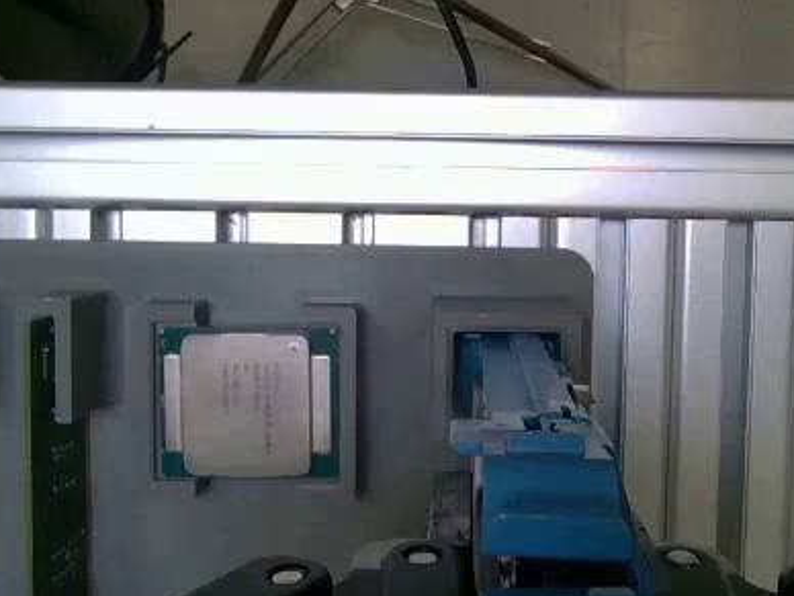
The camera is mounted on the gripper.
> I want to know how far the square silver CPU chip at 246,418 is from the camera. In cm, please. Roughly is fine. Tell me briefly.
The camera is separated from the square silver CPU chip at 246,418 by 23 centimeters.
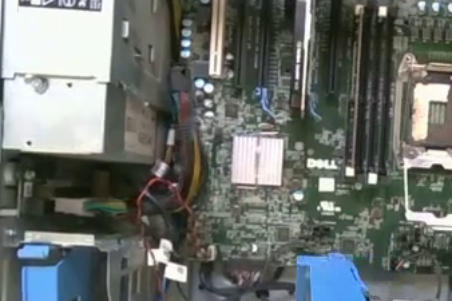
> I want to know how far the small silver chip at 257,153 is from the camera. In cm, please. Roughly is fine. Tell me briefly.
The camera is separated from the small silver chip at 257,153 by 46 centimeters.
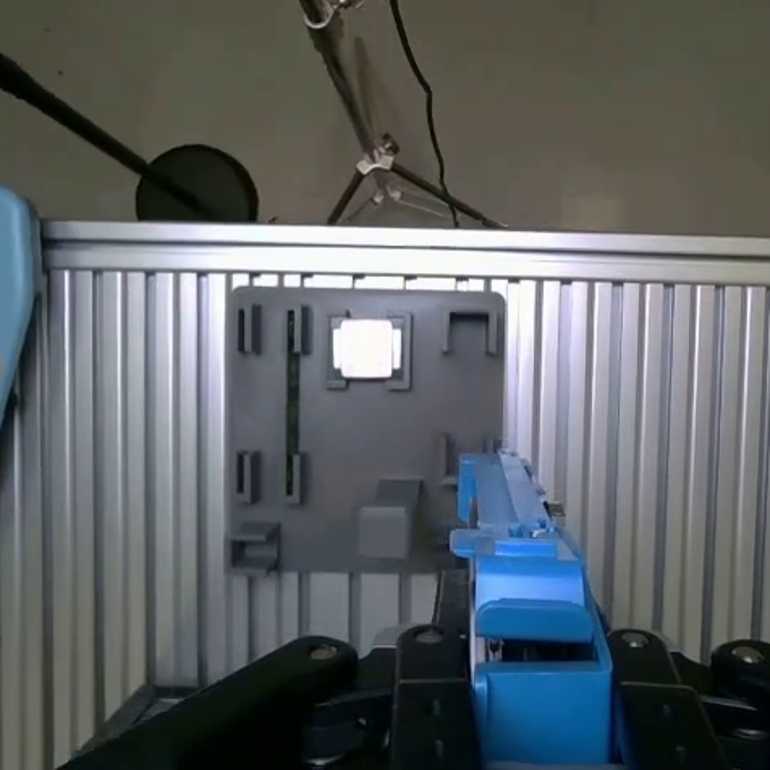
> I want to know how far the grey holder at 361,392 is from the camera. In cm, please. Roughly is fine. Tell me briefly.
The camera is separated from the grey holder at 361,392 by 48 centimeters.
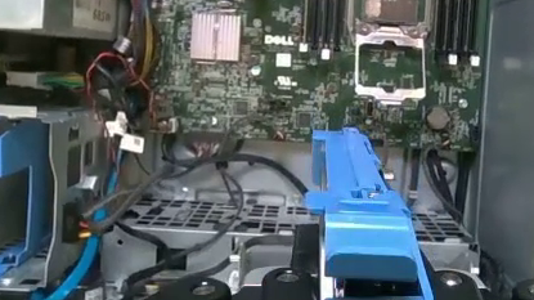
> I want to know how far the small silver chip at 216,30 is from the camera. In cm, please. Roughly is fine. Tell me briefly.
The camera is separated from the small silver chip at 216,30 by 46 centimeters.
